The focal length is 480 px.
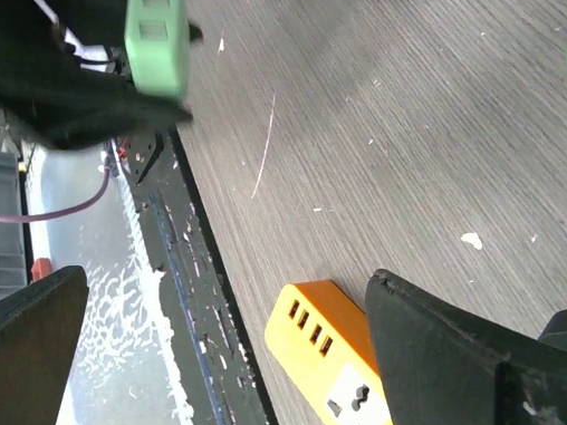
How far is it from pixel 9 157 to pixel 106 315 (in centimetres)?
80.5

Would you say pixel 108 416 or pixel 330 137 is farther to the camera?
pixel 108 416

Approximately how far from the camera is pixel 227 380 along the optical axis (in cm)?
38.7

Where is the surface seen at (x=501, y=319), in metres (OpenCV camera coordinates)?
(0.096, 0.048, 0.224)

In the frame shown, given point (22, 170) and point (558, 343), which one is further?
point (22, 170)

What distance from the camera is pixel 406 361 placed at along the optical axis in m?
0.117

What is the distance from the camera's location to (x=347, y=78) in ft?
0.991

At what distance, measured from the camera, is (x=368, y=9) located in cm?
29.2

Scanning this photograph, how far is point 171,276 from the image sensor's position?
0.461 meters

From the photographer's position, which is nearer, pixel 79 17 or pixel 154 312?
pixel 79 17

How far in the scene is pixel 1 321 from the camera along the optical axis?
0.092 metres

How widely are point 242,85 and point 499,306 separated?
0.254m

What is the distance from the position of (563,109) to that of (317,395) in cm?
18.1

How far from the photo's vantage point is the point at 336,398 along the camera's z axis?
257mm

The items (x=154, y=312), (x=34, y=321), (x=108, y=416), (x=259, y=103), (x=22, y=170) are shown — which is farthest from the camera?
(x=22, y=170)

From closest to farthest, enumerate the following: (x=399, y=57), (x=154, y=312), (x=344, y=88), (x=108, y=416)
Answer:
(x=399, y=57)
(x=344, y=88)
(x=154, y=312)
(x=108, y=416)

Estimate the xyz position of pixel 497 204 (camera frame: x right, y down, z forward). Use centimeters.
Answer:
(9.6, -0.3, 22.9)

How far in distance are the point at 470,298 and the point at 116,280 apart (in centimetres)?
44.9

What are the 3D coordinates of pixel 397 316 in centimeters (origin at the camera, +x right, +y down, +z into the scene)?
(2.8, 2.6, 12.2)

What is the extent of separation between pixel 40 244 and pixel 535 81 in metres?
0.892

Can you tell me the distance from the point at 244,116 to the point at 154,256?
0.192 meters

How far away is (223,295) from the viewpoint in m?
0.398

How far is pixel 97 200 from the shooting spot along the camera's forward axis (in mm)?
641
